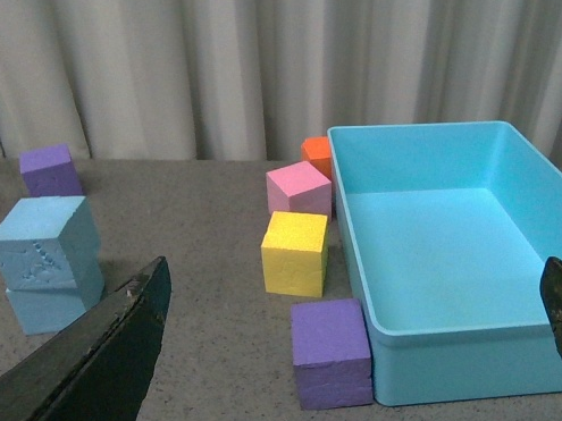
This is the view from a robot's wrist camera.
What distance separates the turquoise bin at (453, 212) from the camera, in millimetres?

Somewhere near 590 mm.

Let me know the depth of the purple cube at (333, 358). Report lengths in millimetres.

Approximately 333 mm.

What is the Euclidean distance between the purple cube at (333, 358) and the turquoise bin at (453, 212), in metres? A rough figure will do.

About 0.32 m apart.

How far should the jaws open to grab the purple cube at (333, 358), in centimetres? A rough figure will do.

Somewhere near 6 cm.

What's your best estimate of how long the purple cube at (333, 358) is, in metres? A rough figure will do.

Estimated 0.08 m.

